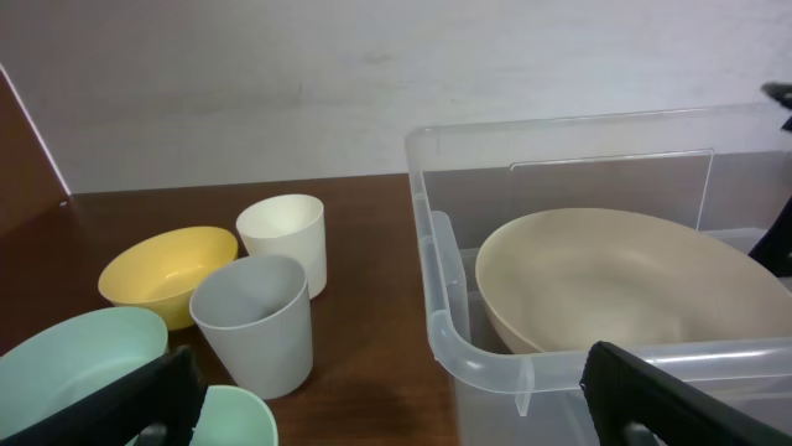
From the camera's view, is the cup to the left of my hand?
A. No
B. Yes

B.

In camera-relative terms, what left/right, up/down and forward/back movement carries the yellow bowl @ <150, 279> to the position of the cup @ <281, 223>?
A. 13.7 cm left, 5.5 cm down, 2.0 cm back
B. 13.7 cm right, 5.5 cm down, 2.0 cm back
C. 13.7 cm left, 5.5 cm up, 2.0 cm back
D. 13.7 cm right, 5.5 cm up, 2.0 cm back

D.

